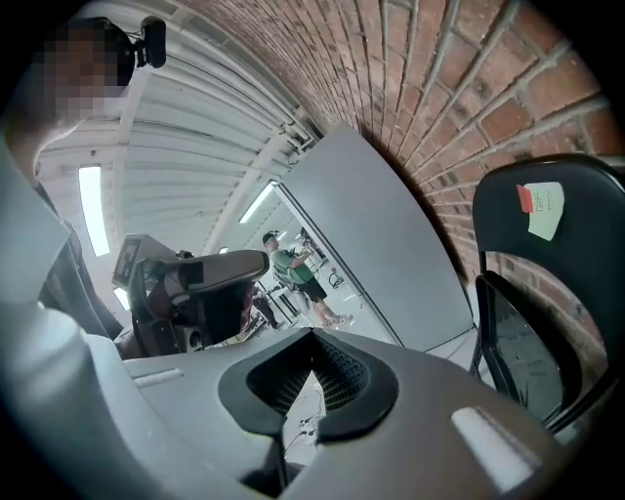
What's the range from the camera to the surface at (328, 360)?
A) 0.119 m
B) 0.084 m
B) 0.084 m
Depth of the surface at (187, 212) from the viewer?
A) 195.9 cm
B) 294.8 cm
A) 195.9 cm
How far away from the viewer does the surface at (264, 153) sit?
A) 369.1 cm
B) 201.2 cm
B) 201.2 cm
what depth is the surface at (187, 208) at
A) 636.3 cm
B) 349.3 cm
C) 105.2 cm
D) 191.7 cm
D) 191.7 cm
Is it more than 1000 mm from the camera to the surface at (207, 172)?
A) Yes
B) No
A) Yes
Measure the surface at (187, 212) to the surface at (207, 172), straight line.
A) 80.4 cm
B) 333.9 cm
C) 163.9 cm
A) 80.4 cm
